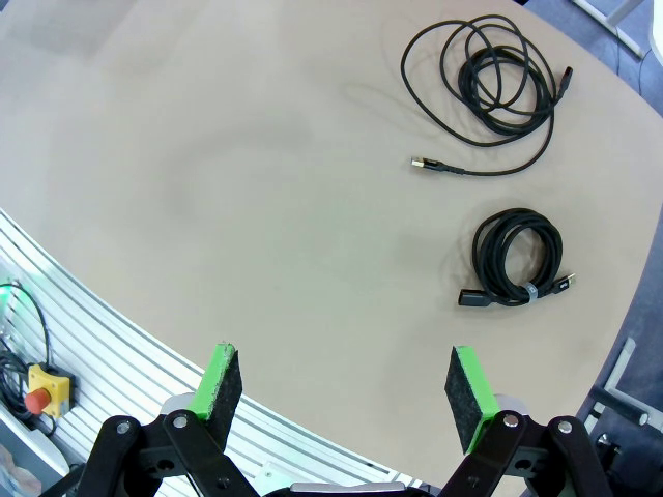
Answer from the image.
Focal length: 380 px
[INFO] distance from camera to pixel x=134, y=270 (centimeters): 39.1
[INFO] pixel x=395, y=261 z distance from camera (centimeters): 38.2
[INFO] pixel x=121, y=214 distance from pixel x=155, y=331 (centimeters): 14.3
